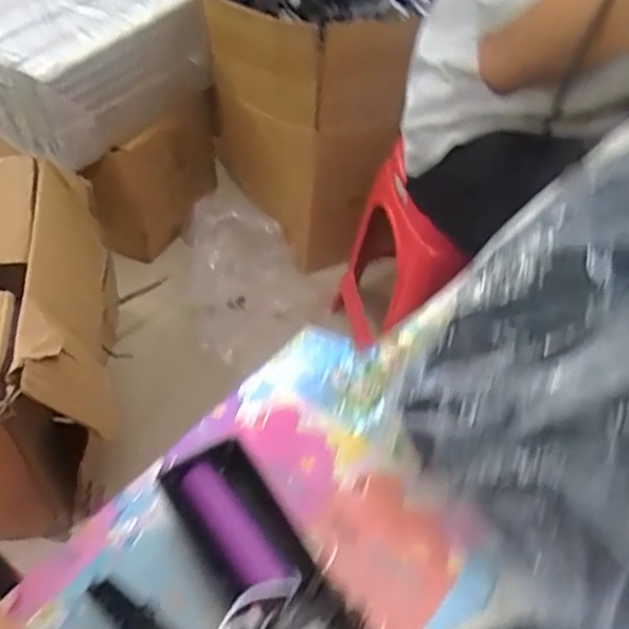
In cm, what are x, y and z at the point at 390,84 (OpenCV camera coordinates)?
(12.1, -37.2, 103.5)

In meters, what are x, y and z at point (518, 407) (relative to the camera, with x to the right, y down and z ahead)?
(0.077, 0.035, 0.244)

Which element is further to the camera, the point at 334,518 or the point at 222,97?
the point at 222,97

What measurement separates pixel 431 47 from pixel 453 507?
1.059 m

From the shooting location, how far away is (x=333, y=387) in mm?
357

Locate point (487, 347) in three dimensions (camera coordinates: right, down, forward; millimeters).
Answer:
(73, 14, 275)

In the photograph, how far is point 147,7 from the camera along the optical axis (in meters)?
1.251

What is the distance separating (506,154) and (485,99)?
7.1 centimetres

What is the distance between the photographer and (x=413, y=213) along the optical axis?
0.963 metres

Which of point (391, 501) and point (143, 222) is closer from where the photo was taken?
point (391, 501)

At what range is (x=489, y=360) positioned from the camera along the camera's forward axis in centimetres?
26.8

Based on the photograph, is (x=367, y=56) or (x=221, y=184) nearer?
(x=367, y=56)

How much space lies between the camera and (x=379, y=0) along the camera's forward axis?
4.432 feet

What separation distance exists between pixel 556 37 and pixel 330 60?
2.024 ft

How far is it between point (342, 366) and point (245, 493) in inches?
4.22

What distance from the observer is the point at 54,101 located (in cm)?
108.9

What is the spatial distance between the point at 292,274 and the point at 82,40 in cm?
61.1

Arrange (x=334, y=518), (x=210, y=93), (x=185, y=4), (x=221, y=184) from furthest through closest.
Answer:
1. (x=221, y=184)
2. (x=210, y=93)
3. (x=185, y=4)
4. (x=334, y=518)

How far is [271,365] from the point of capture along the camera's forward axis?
37.5 cm

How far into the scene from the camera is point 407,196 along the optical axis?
3.163ft

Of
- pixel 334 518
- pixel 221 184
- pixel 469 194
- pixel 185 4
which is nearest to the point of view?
pixel 334 518

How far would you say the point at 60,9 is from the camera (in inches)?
47.70

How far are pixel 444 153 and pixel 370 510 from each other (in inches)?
24.97
